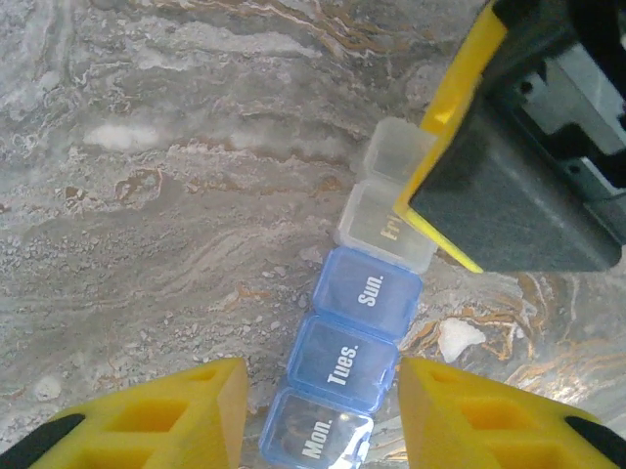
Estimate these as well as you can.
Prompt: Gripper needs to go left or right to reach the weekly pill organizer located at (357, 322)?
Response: right

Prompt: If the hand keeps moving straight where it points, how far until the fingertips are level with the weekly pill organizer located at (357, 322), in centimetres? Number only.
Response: 5.0

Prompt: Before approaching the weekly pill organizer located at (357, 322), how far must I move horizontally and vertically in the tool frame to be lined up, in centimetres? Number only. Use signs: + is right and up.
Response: (1.3, -2.2)

